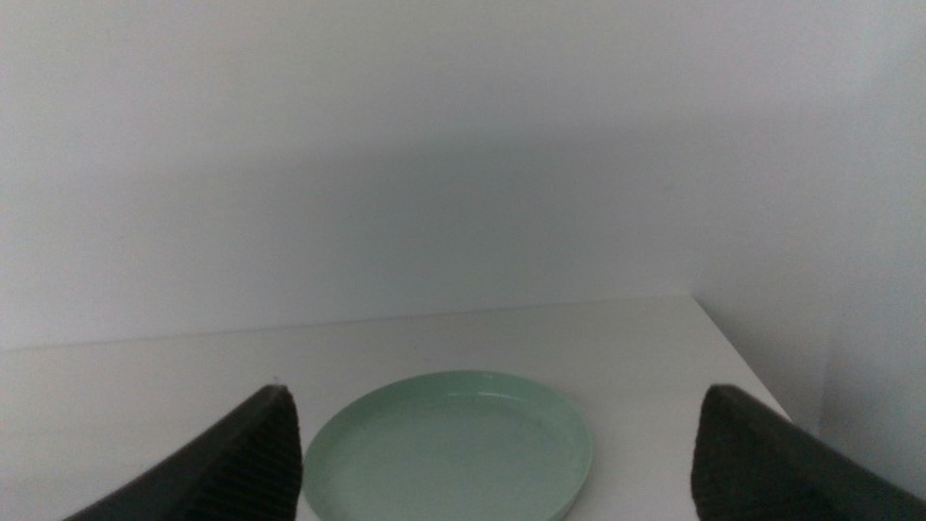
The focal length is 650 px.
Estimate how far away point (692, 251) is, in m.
0.652
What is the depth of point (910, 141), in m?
0.541
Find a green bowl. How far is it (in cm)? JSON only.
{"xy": [457, 446], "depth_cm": 45.7}
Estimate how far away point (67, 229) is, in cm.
65.2
